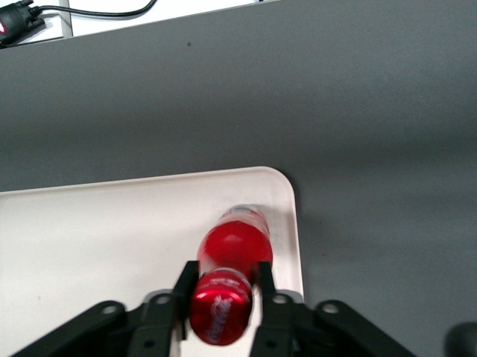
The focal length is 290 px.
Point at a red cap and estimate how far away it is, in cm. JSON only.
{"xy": [220, 301], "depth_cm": 11.0}
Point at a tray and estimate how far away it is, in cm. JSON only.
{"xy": [82, 245], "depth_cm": 32.3}
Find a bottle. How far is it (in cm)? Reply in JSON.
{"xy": [235, 245], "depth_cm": 15.9}
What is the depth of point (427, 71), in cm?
29.6
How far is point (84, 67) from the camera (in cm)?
33.4
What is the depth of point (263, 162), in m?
0.309
